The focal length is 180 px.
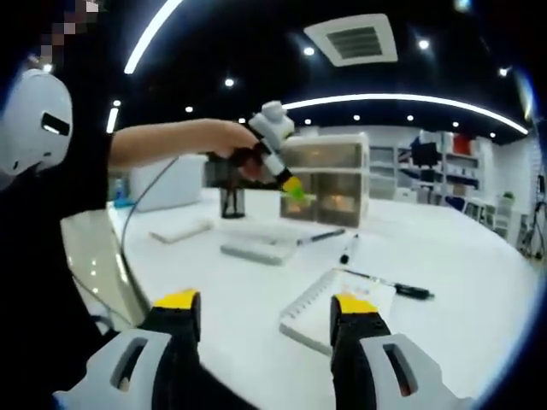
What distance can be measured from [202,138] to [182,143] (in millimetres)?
35

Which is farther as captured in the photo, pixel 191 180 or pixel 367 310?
pixel 191 180

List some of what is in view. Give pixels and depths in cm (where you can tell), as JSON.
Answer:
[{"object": "mesh cup", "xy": [232, 203]}, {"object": "spiral notebook", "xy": [326, 303], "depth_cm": 15.1}, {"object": "pen", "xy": [318, 237], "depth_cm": 35.9}]

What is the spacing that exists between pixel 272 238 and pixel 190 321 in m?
0.275

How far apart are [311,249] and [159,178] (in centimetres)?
71.5

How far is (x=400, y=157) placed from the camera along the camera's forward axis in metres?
3.713

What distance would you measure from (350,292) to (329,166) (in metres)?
0.317

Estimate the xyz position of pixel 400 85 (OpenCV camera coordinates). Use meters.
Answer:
(2.513, -2.394, 2.111)

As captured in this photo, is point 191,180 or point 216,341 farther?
point 191,180

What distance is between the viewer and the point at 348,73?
227.1 centimetres

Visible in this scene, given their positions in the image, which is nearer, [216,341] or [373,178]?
[216,341]

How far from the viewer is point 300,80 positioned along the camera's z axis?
2791 millimetres

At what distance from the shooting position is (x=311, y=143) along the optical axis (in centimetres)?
42.2

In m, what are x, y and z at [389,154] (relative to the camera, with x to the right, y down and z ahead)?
(3.264, -1.549, 3.928)

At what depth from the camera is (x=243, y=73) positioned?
8.419 feet

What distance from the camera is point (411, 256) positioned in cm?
23.7

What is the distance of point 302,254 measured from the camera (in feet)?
0.968

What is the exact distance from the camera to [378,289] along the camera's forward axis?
0.162m
